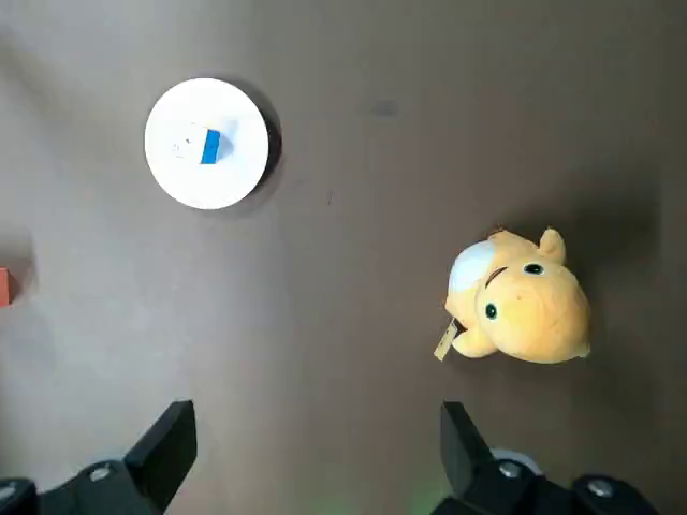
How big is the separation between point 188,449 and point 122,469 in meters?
0.037

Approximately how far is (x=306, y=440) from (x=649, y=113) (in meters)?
0.702

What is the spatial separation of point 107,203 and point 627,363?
2.723ft

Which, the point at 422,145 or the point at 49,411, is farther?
the point at 49,411

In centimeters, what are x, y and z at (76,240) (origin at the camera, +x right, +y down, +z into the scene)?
(-42.4, -2.9, 65.2)

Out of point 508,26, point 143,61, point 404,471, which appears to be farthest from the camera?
point 404,471

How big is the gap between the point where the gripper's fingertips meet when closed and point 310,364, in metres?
0.515

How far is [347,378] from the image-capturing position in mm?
656

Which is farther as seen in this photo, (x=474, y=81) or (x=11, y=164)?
(x=11, y=164)

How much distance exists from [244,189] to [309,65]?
0.199m

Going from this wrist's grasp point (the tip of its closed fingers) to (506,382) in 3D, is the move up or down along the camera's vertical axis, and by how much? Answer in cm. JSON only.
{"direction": "down", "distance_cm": 13.6}

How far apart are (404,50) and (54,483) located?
0.915 meters

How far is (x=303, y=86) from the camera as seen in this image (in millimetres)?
593

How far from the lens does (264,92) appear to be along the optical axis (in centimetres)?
59.8

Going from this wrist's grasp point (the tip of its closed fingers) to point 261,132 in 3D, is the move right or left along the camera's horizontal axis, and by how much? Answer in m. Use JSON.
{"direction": "left", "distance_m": 0.111}

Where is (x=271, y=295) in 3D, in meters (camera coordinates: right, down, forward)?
(-0.114, 0.056, 0.644)

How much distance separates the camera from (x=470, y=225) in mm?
606

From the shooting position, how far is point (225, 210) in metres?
0.629

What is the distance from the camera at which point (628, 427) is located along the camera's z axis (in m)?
0.636

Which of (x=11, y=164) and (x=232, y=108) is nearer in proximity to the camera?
(x=232, y=108)

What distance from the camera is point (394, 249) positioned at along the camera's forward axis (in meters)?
0.620

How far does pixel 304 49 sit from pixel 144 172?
0.984 feet

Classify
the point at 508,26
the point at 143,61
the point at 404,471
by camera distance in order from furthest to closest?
the point at 404,471 > the point at 143,61 > the point at 508,26

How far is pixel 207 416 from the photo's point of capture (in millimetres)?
684

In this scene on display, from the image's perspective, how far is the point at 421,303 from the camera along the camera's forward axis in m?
0.629

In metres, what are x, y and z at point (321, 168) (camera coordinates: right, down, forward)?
(-0.034, -0.132, 0.609)

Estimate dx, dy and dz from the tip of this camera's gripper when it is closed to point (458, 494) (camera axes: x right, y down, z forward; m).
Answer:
(0.042, 0.014, -0.036)
